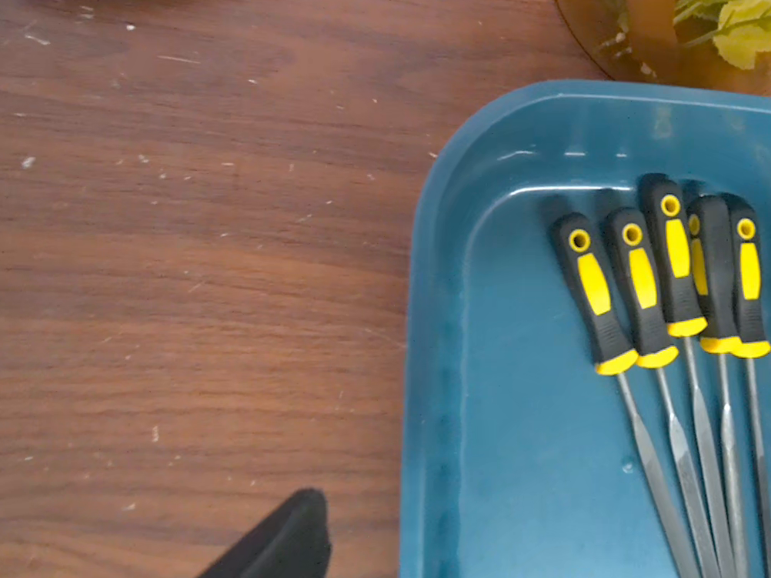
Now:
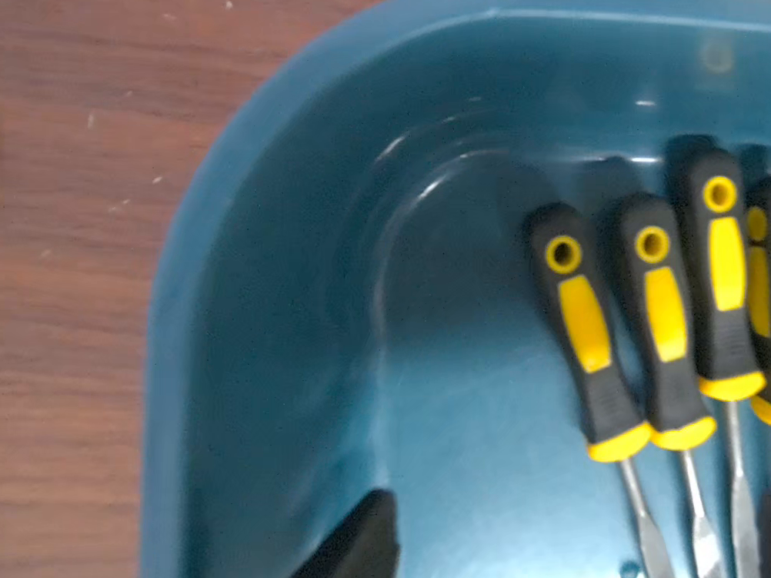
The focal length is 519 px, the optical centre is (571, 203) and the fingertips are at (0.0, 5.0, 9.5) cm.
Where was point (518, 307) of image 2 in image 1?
[551, 279]
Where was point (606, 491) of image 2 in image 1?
[610, 398]
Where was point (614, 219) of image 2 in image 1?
[608, 220]
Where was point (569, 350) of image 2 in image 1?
[583, 304]
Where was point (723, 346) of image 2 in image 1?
[679, 300]
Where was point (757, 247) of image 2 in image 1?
[695, 238]
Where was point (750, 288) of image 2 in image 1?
[693, 263]
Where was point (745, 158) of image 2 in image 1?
[686, 187]
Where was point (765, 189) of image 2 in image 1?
[697, 203]
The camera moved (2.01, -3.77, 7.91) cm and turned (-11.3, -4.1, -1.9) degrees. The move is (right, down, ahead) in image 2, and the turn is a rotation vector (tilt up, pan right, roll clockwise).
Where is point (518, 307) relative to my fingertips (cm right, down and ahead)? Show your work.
Same point in image 1: (551, 279)
Lens distortion: small
With the camera's turn undone = (551, 279) rotated by (11.3, 4.1, 1.9) degrees = (587, 176)
Disparity in y = 176 - 307 = -131 px
Pixels from centre = 176 - 203 = -27 px
Depth = (focal length × move down - pixels from centre × move ahead) / disparity = (519 × (-3.77) - (-27) × 7.91) / (-131) = (-1956.63 - (-213.57)) / (-131) = -1743.06 / (-131) = 13.3 cm
Right of the camera ≈ -1.4 cm
Down from the camera ≈ 2.5 cm
Offset = (right, down, depth) - fingertips = (-1.4, 2.5, 13.3) - (0.0, 5.0, 9.5) = (-1.4, -2.5, 3.8) cm
Is that point where the fingertips would close? no
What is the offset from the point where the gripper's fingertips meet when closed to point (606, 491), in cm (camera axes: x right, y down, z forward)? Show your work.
Same point in image 1: (610, 398)
Lens distortion: small
With the camera's turn undone = (610, 398) rotated by (11.3, 4.1, 1.9) degrees = (640, 291)
Disparity in y = 291 - 491 = -200 px
Pixels from centre = 291 - 203 = 88 px
Depth = (focal length × move down - pixels from centre × move ahead) / disparity = (519 × (-3.77) - 88 × 7.91) / (-200) = (-1956.63 - 696.08) / (-200) = -2652.71 / (-200) = 13.3 cm
Right of the camera ≈ 0.9 cm
Down from the camera ≈ 6.9 cm
Offset = (right, down, depth) - fingertips = (0.9, 6.9, 13.3) - (0.0, 5.0, 9.5) = (0.9, 1.9, 3.8) cm
Is that point where the fingertips would close? no
